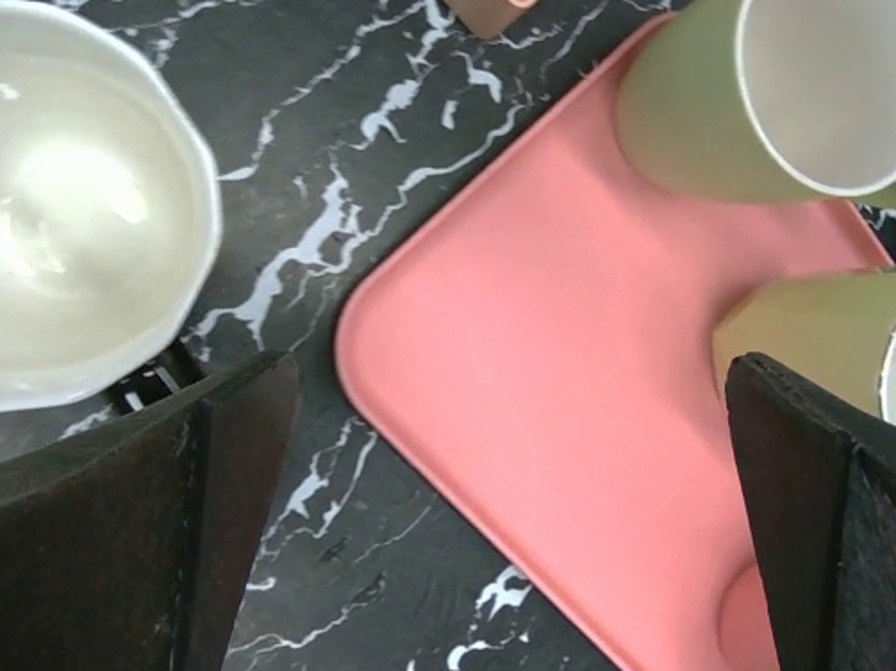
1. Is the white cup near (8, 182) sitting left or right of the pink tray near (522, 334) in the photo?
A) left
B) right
A)
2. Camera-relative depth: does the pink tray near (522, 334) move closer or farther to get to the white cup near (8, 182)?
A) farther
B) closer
B)
